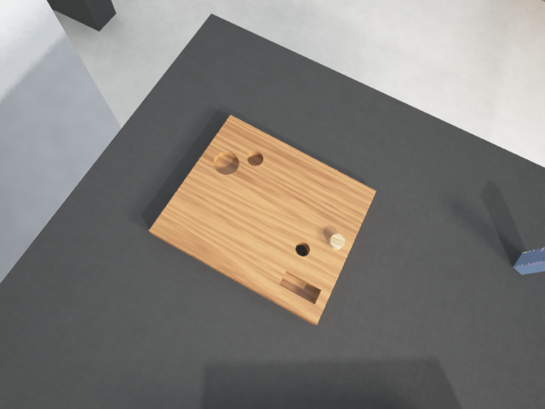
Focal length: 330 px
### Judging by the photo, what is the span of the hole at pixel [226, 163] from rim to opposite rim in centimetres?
2.5

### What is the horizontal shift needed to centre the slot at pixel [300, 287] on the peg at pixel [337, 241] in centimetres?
5.4

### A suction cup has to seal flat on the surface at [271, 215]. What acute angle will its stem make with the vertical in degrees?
0

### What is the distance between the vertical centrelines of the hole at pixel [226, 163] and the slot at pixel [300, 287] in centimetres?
13.9

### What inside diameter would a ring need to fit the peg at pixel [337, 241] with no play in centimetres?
1.4

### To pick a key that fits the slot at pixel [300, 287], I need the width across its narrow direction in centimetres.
1.4

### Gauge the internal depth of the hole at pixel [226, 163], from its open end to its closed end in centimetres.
0.7

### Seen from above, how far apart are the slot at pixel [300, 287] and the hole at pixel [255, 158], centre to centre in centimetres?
13.3

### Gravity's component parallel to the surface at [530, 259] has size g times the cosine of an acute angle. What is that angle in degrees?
0

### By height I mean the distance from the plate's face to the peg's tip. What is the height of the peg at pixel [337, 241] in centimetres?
0.7

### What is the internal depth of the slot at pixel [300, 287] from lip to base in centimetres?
1.1

